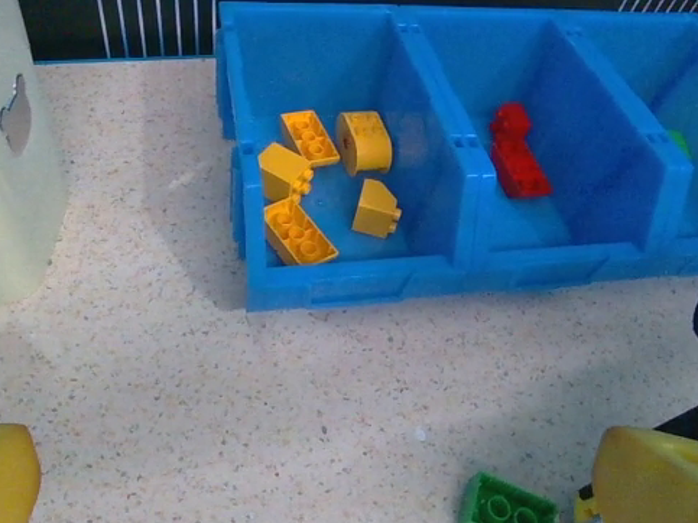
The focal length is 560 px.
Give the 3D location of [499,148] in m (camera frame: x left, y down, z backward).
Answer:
(-0.140, -0.107, -0.537)

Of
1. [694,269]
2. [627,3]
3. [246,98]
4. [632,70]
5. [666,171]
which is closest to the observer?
[246,98]

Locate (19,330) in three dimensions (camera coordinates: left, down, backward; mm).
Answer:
(223, 47, -363)

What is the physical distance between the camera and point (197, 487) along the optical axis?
328mm

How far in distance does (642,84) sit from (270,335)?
1.510 ft

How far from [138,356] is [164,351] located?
17mm

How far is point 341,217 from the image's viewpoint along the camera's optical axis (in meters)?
0.469

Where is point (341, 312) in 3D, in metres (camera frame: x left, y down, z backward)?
(0.006, 0.038, -0.418)

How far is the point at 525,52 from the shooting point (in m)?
0.527

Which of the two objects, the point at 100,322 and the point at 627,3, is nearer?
the point at 100,322

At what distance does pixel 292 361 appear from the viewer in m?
0.388

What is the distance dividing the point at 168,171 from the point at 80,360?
18.3cm

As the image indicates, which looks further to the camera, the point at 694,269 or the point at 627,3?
the point at 627,3

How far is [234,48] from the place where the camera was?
16.01 inches

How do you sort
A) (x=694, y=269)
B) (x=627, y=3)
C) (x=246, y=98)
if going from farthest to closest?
1. (x=627, y=3)
2. (x=694, y=269)
3. (x=246, y=98)

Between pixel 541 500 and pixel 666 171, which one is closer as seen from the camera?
pixel 541 500

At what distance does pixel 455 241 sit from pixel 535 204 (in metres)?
0.170

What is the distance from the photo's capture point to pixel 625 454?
0.089m

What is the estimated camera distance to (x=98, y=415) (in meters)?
0.341

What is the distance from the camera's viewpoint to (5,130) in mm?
301

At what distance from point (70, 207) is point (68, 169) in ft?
0.138

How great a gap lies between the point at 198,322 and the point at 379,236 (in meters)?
0.161

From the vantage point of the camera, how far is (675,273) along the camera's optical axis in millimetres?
478
